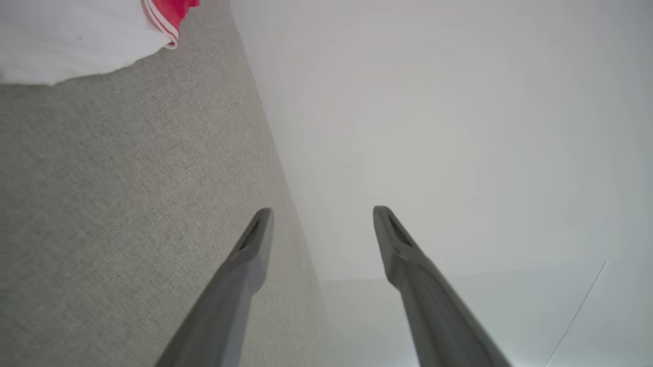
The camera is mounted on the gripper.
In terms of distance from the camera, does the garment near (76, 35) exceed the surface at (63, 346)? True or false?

True.

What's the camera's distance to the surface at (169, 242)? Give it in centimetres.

17.2 centimetres.

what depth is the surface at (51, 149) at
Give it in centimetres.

11.7 centimetres.

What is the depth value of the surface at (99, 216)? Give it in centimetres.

13.3 centimetres.

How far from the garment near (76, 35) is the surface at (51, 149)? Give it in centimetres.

6.8 centimetres.

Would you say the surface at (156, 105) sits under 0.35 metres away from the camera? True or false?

True.

